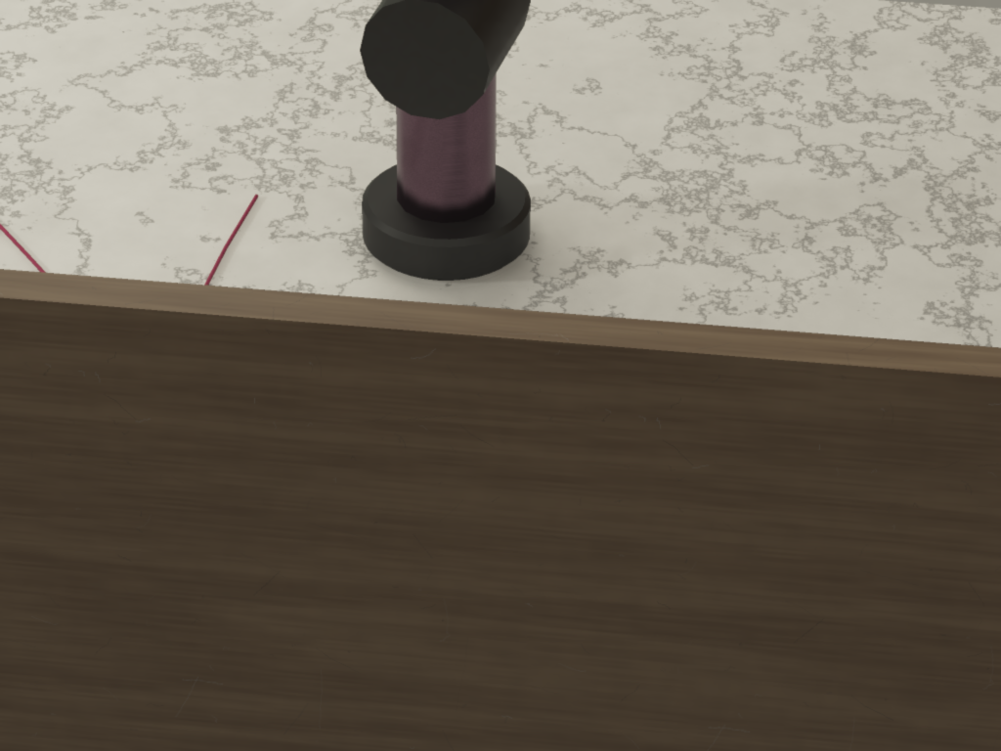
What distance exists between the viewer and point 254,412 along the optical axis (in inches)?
50.50

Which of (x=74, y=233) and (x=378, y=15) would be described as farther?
(x=74, y=233)

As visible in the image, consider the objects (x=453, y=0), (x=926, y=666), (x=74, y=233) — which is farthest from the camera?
(x=74, y=233)

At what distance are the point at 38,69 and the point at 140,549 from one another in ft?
4.12

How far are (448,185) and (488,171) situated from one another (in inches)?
1.30

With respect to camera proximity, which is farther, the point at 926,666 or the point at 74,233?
the point at 74,233

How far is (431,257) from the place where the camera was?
2.28m

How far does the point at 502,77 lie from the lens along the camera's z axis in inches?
99.44

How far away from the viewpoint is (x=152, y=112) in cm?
247.7

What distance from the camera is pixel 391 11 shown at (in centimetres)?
218.3

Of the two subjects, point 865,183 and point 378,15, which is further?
point 865,183

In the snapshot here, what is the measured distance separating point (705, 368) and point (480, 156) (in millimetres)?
1041

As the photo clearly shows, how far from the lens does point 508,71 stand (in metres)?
2.53

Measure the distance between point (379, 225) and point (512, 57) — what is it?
0.32m

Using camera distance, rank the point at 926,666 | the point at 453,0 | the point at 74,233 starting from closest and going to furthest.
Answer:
the point at 926,666, the point at 453,0, the point at 74,233

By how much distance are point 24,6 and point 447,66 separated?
55.1cm

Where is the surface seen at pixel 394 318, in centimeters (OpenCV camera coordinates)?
(-4.1, -2.2, 125.7)

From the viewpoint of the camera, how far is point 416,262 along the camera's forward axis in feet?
7.49

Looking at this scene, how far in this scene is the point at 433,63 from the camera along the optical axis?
2.20m

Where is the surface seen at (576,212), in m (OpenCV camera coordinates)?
(0.056, -0.120, 2.367)

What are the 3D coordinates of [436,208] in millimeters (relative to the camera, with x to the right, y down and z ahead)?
(-45, -118, 2283)

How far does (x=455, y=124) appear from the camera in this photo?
2.24 meters

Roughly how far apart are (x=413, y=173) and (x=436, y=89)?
0.09 meters
